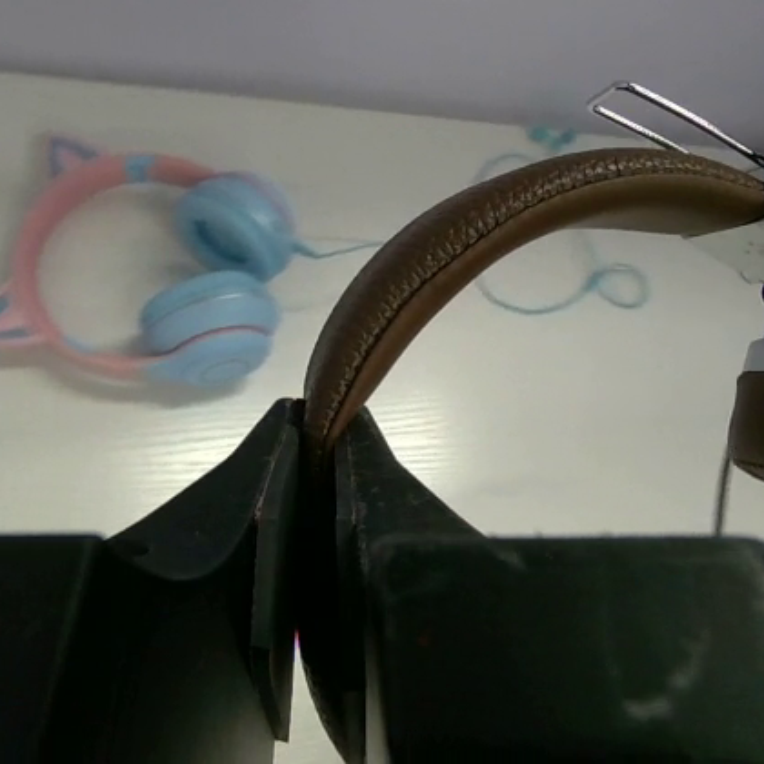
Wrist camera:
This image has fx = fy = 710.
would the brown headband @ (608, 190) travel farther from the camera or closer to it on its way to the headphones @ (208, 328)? Farther.
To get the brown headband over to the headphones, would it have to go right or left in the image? Left.
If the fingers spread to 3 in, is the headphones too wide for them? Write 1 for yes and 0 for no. 1
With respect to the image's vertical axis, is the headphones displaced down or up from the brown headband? Down.
